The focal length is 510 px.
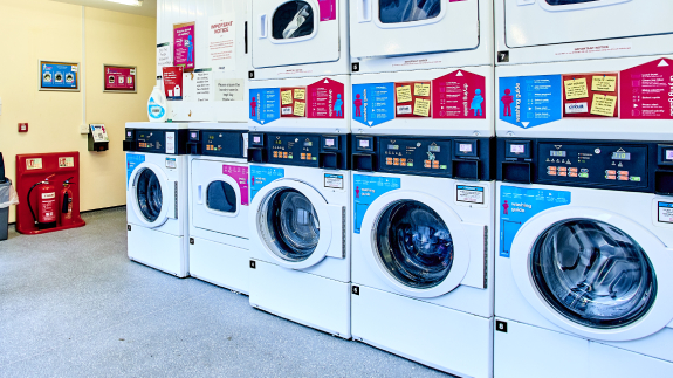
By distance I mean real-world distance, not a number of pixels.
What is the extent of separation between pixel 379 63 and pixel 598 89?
40.7 inches

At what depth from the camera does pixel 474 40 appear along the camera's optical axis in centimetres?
241

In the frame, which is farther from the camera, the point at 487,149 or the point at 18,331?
the point at 18,331

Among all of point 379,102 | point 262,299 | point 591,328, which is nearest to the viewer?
point 591,328

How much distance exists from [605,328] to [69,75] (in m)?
6.14

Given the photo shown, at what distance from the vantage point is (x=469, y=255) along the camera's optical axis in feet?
8.17

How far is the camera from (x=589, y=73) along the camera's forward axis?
2.20 meters

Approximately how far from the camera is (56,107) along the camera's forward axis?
19.4ft

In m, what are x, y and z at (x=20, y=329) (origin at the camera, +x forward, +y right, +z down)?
(2.94, -1.95, 0.86)

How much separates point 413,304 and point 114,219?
475 centimetres

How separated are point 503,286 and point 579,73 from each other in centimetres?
99

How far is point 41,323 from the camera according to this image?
120 inches

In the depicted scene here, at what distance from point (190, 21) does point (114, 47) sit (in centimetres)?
285

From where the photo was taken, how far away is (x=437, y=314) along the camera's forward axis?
265 cm

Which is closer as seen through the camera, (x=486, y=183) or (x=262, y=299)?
(x=486, y=183)

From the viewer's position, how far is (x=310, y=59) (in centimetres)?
297

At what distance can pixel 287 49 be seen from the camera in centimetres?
307

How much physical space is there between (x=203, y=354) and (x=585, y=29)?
7.90ft

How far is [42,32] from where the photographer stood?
18.6 feet

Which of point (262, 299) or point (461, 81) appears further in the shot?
point (262, 299)

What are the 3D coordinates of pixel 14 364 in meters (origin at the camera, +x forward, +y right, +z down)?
(2.52, -1.69, 0.92)

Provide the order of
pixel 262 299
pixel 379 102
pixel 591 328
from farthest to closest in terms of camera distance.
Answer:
pixel 262 299, pixel 379 102, pixel 591 328

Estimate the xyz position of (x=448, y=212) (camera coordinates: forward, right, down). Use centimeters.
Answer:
(253, 53, 11)
